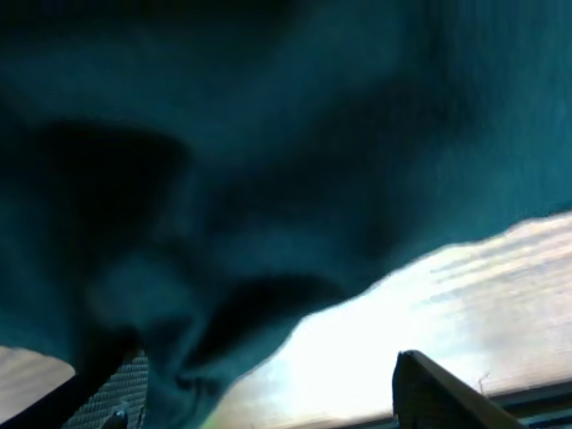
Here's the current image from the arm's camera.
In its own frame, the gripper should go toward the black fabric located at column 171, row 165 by two centimetres left and four centimetres up.
